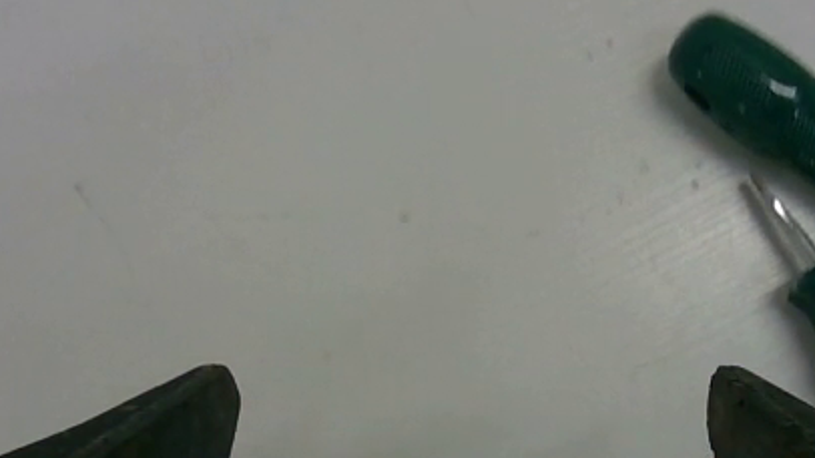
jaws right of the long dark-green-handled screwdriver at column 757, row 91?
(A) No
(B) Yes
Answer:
(A) No
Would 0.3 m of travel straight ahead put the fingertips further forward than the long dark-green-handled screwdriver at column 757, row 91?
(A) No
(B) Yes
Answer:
(B) Yes
